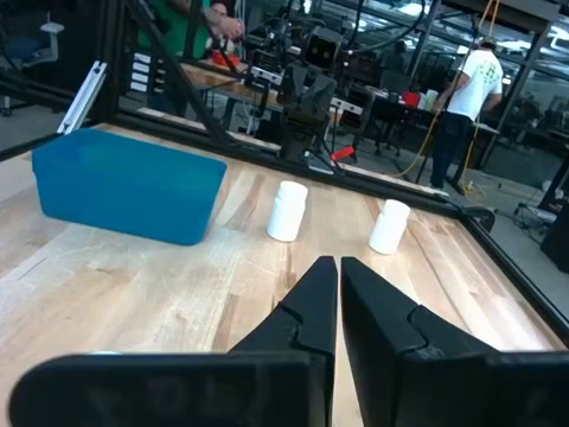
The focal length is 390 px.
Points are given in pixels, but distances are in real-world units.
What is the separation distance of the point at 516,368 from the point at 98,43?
80.3 centimetres

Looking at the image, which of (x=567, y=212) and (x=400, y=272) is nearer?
(x=400, y=272)

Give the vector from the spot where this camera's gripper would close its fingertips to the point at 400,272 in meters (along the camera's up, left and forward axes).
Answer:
(-0.061, -0.138, 0.400)

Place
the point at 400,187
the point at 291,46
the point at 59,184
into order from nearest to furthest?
the point at 59,184
the point at 291,46
the point at 400,187

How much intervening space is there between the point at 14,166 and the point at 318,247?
0.395 meters

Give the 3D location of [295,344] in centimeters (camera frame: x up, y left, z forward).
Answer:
(-2.1, -0.2, 6.1)

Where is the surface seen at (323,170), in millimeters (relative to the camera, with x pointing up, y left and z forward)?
(85, -77, 758)

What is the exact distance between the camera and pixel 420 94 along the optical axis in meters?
3.521

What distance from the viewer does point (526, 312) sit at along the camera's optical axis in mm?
493

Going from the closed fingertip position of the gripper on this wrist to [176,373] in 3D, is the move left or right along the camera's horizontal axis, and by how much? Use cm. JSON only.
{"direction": "left", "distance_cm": 2.7}

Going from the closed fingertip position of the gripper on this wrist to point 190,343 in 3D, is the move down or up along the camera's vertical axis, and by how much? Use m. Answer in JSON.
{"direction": "down", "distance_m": 0.086}

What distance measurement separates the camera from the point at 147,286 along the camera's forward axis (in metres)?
0.361

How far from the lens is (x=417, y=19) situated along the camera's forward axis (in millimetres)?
3862

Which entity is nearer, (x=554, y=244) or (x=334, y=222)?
(x=334, y=222)

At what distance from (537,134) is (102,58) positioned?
4831 mm

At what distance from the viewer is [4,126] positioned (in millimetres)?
2588

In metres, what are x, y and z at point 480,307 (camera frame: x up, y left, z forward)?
(-0.121, -0.251, 0.477)

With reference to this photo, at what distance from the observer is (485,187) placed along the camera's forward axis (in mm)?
4411

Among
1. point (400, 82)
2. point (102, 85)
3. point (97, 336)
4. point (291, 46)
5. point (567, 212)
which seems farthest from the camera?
point (400, 82)

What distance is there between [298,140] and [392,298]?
0.685 m

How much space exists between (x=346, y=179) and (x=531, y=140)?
451.9 centimetres

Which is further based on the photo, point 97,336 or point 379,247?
point 379,247

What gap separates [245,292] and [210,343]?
79 millimetres

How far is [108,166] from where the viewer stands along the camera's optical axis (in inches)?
20.27

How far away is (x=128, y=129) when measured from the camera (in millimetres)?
739

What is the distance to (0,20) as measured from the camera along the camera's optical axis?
0.707 metres

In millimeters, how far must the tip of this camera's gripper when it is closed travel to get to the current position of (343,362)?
255
